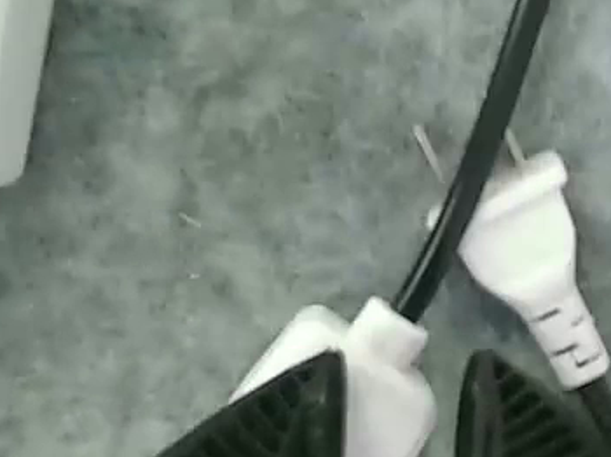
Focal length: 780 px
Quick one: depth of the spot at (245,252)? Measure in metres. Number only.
0.139

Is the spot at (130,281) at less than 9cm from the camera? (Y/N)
N

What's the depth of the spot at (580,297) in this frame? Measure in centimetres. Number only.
13.3

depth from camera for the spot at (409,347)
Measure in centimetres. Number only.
13.0

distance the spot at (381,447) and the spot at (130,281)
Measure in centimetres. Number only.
5.2

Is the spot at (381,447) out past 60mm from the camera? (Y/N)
Y

